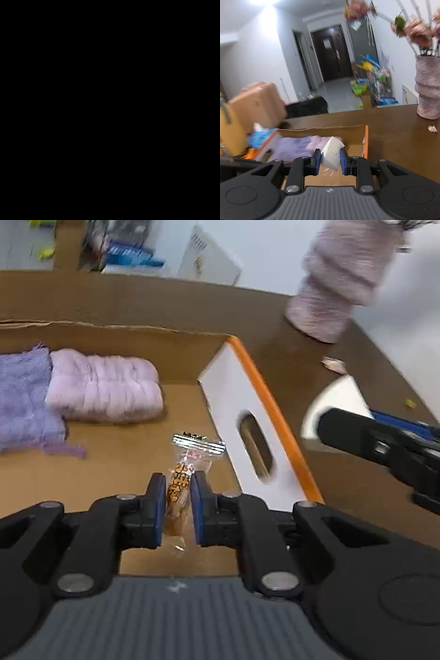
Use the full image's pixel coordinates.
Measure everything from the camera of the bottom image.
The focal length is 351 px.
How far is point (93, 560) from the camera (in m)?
0.064
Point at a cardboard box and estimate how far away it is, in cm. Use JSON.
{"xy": [69, 471], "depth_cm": 26.2}
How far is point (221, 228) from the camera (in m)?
1.200
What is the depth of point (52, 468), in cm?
25.9
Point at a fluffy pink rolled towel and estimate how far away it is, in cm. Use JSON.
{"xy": [106, 387], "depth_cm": 28.8}
